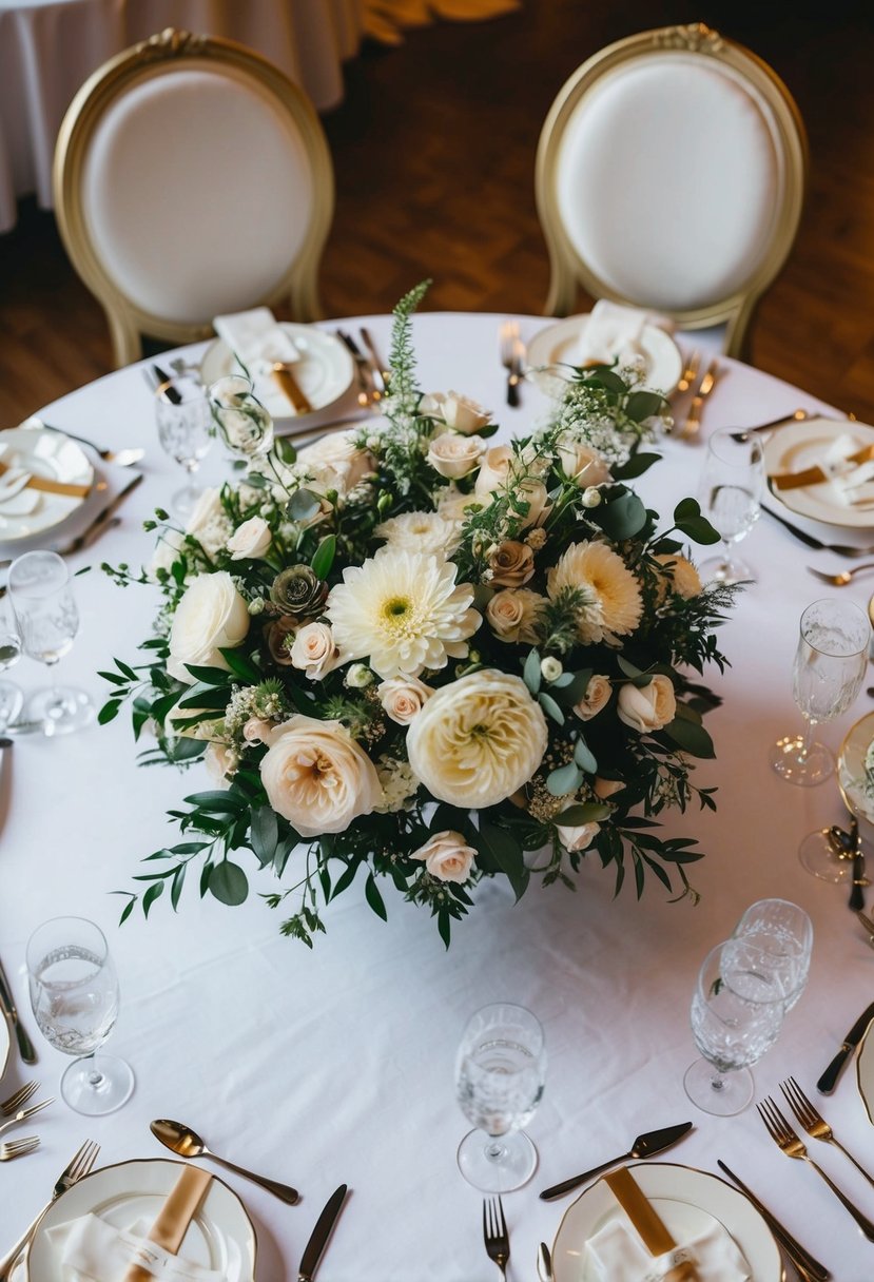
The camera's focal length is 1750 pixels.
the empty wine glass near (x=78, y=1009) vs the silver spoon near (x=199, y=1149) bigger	empty wine glass
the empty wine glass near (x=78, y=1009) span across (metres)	0.09
